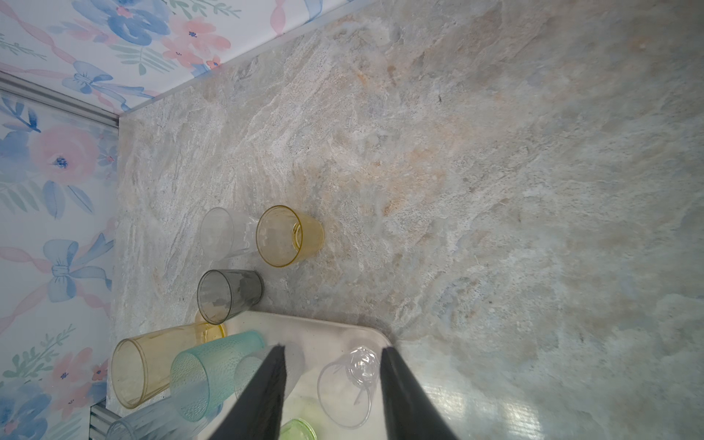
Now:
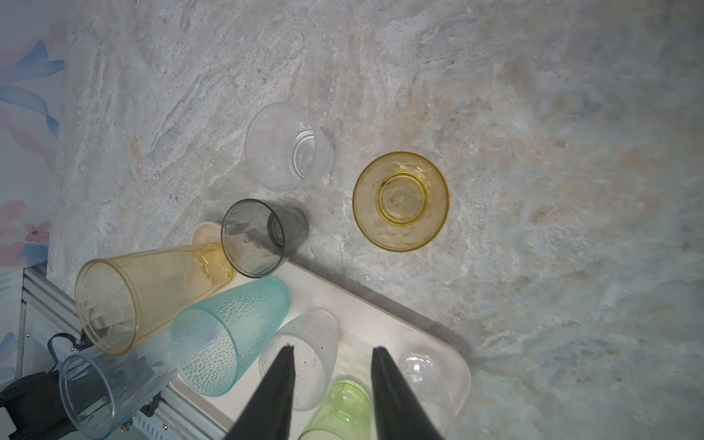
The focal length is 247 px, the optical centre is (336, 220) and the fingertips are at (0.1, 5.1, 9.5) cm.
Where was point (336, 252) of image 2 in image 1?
[284, 291]
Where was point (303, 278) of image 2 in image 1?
[268, 321]
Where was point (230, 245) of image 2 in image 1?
[205, 309]
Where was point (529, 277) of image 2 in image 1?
[400, 253]
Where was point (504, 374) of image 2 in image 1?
[419, 336]
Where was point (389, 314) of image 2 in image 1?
[325, 322]
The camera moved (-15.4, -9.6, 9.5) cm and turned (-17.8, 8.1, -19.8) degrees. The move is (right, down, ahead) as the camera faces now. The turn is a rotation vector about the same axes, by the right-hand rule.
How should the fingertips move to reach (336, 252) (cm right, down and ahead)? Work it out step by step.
In image 1: (284, 291)
Lens distortion: small
With the camera's turn undone = (284, 291) rotated by (17.8, -8.1, 19.8) degrees = (240, 187)
Disparity in x = 240 - 336 = -96 px
Pixels from centre = 240 - 336 = -96 px
Depth = (focal length * move right - pixels from centre * move ahead) / disparity = (247 * (-15.4) - (-96) * 9.5) / (-96) = (-3803.8 - (-912)) / (-96) = -2891.8 / (-96) = 30.1 cm
Right of the camera ~ -0.1 cm
Down from the camera ~ 3.7 cm
From the fingertips = (right, down, depth) - fingertips = (-0.1, 3.7, 30.1) - (0.1, 5.1, 9.5) = (-0.2, -1.4, 20.6) cm
Between the fingers? no
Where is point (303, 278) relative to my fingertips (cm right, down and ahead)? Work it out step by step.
In image 1: (268, 321)
Lens distortion: small
With the camera's turn undone = (268, 321) rotated by (17.8, -8.1, 19.8) degrees = (217, 210)
Disparity in x = 217 - 303 = -86 px
Pixels from centre = 217 - 336 = -119 px
Depth = (focal length * move right - pixels from centre * move ahead) / disparity = (247 * (-15.4) - (-119) * 9.5) / (-86) = (-3803.8 - (-1130.5)) / (-86) = -2673.3 / (-86) = 31.1 cm
Right of the camera ~ -4.2 cm
Down from the camera ~ 6.9 cm
From the fingertips = (right, down, depth) - fingertips = (-4.2, 6.9, 31.1) - (0.1, 5.1, 9.5) = (-4.3, 1.8, 21.6) cm
Between the fingers? no
